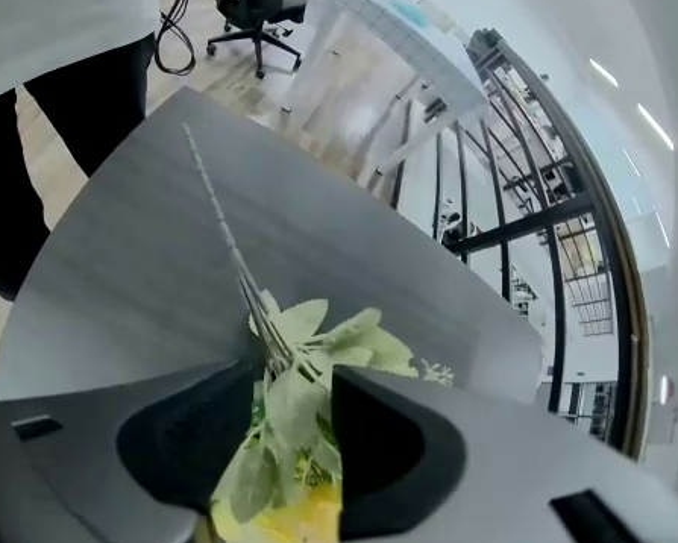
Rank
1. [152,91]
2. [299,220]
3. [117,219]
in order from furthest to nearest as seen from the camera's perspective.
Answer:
[152,91], [299,220], [117,219]

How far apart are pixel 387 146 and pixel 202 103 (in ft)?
5.53

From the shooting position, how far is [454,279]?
0.28m

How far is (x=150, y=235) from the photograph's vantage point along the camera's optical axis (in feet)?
0.44

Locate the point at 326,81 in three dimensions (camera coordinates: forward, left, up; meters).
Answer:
(1.473, 0.042, 1.503)

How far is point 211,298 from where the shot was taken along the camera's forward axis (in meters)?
0.15

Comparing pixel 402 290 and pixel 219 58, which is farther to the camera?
pixel 219 58

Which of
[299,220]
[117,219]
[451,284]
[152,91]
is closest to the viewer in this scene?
[117,219]

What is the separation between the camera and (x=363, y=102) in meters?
1.61

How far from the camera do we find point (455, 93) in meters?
0.86

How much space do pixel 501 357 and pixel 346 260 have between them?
11.98 inches

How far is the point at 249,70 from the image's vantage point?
1142 mm

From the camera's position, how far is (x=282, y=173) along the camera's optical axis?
0.20 metres

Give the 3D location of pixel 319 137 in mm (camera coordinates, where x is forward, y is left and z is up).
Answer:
(1282, 101, 832)

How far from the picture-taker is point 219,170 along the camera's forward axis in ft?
0.56

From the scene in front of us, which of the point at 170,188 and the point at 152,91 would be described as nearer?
the point at 170,188

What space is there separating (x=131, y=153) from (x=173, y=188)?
51 mm

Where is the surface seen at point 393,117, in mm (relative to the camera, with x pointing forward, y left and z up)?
(1753, -521, 1316)

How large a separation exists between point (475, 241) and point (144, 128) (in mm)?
1053

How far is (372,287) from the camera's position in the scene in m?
0.22

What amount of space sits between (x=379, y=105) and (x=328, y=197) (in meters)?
2.05

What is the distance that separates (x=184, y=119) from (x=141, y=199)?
9.3 centimetres

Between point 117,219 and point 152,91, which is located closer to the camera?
point 117,219
